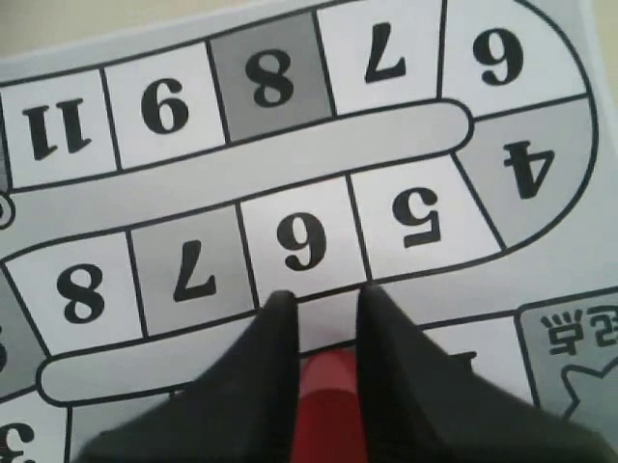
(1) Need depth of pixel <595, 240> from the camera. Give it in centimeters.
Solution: 18.8
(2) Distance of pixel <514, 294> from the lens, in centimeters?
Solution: 18.7
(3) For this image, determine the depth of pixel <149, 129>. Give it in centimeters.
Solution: 20.1
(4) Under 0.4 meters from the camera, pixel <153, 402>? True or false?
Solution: true
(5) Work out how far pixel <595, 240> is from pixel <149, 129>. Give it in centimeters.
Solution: 18.5
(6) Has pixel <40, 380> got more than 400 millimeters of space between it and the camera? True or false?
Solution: false
